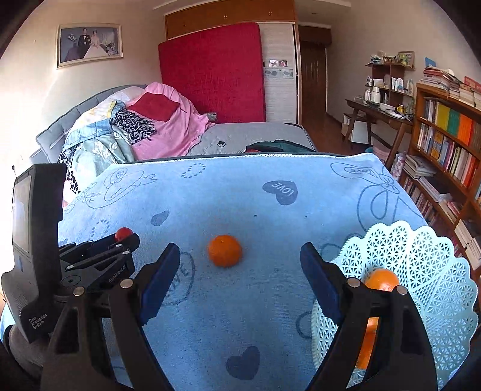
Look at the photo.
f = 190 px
gripper opening for the orange @ column 224, row 250: 3.8 centimetres.
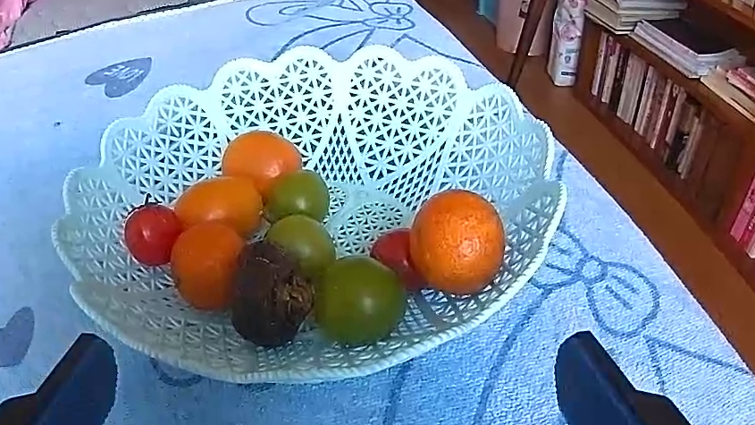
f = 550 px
gripper opening for the larger orange @ column 458, row 234: 3.5 centimetres.
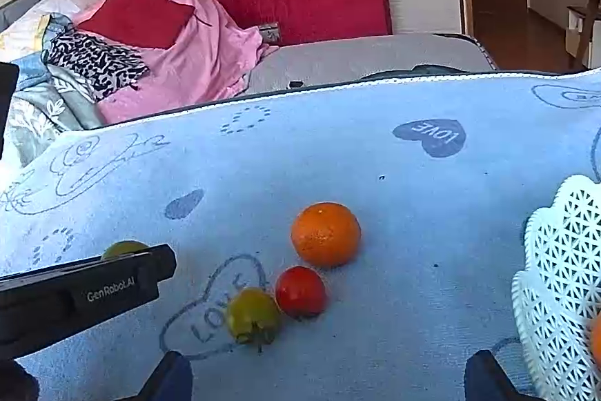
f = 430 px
gripper opening for the red tomato @ column 300, row 290: 2.6 centimetres.
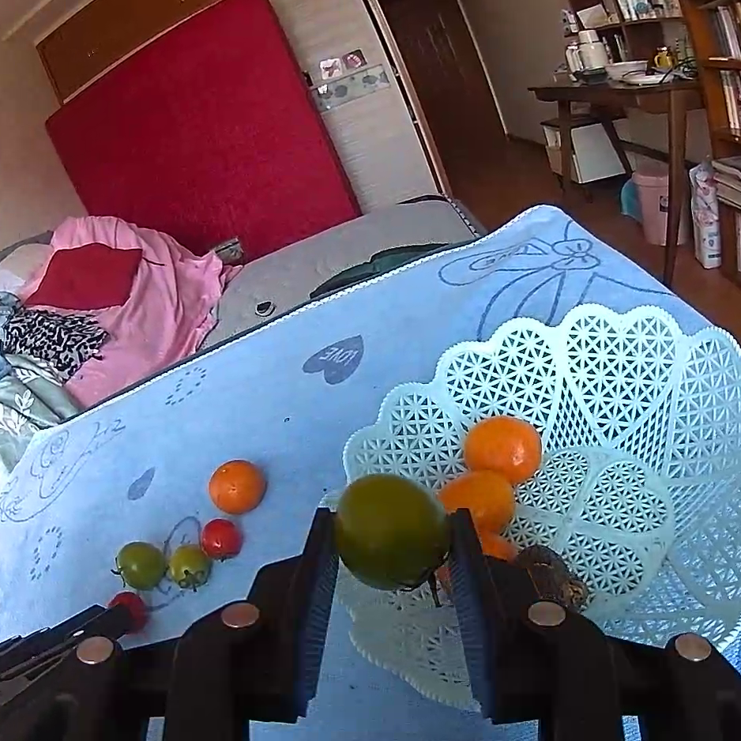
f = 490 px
gripper opening for the green fruit @ column 392, row 532: 2.6 centimetres.
